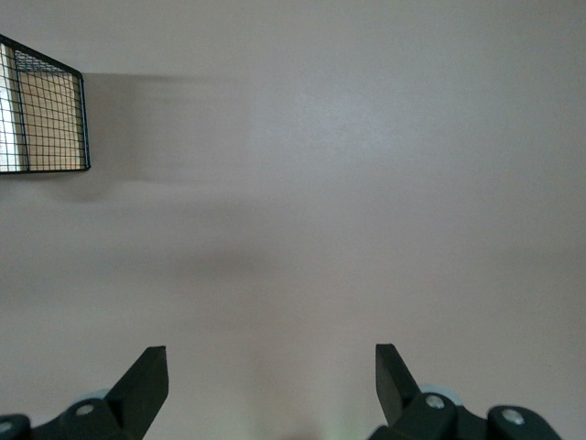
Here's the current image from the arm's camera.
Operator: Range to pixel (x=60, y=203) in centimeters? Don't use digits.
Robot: sixty-one centimetres
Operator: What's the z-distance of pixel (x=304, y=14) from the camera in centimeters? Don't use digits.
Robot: fifty-six centimetres
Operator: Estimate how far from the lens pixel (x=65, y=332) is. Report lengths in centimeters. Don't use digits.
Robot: sixty-five centimetres
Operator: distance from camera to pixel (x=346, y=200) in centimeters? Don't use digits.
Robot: sixty-two centimetres
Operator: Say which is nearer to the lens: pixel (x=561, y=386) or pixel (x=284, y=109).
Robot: pixel (x=284, y=109)
